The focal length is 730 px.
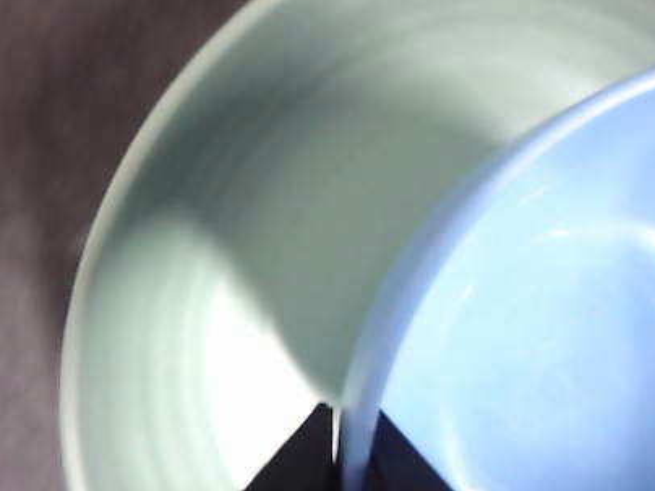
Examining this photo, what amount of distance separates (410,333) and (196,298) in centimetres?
4.8

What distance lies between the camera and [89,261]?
143mm

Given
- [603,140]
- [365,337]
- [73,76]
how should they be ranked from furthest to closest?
[73,76]
[603,140]
[365,337]

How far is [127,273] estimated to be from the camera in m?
0.151

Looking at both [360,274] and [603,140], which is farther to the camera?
[360,274]

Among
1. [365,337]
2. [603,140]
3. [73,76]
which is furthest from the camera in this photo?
[73,76]

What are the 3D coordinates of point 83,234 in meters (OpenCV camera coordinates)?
(-0.054, -0.002, 0.164)

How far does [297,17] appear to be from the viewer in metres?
0.154

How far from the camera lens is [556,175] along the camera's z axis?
0.148m

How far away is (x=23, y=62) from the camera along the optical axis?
15.5cm

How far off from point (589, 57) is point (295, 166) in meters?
0.076

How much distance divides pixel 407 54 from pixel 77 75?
7.2 cm

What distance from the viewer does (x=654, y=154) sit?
143 mm

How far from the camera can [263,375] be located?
172 millimetres

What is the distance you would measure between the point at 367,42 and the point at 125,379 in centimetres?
9.0

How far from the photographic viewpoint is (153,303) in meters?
0.157

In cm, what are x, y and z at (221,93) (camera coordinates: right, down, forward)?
(-2.2, -3.2, 15.4)

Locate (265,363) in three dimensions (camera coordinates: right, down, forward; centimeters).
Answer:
(-1.5, 2.8, 17.2)

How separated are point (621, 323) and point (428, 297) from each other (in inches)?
1.95

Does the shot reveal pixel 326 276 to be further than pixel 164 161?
Yes

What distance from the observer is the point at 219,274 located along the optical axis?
0.164 meters

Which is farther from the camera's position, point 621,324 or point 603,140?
point 621,324
